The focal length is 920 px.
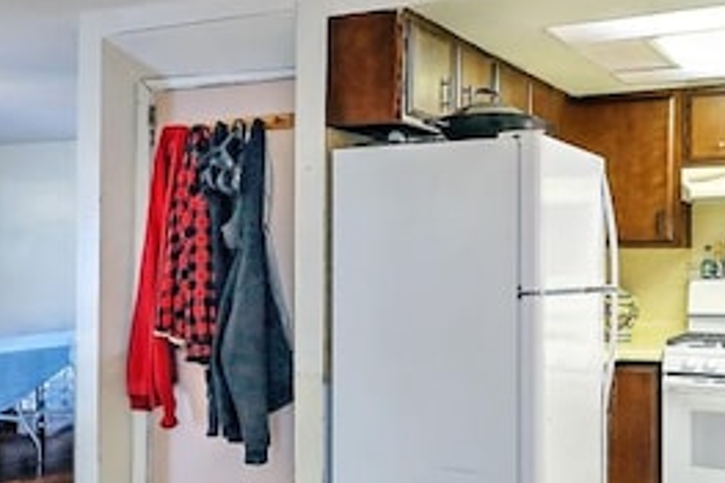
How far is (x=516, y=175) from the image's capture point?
9.30ft

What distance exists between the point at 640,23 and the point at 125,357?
249cm

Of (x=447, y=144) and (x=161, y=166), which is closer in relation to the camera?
(x=447, y=144)

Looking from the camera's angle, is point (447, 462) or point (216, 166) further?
point (216, 166)

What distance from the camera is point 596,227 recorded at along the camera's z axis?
3313 mm

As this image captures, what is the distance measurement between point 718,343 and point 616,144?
3.59 ft

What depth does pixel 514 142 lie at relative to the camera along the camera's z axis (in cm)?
284

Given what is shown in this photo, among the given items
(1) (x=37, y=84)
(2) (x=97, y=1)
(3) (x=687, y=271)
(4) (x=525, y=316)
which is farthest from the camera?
(1) (x=37, y=84)

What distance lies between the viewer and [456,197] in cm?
294

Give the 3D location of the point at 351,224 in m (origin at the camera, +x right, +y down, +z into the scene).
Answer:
(-0.03, -0.06, 3.15)

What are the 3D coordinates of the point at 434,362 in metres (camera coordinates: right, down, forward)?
(0.24, 0.40, 2.97)

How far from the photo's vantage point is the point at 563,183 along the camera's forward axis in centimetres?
301

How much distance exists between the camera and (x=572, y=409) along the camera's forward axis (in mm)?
3071

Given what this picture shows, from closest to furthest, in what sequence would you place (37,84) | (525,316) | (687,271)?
(525,316) → (687,271) → (37,84)

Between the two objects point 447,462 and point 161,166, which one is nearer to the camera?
point 447,462

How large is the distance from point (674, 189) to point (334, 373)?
2.09 metres

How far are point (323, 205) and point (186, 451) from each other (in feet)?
4.28

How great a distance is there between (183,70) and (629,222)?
221cm

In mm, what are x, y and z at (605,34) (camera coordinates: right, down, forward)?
(909, -769, 3392)

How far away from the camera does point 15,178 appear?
7.98 m

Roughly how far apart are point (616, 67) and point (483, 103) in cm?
85

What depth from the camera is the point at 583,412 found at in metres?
3.16

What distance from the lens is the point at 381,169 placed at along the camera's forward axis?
10.1ft
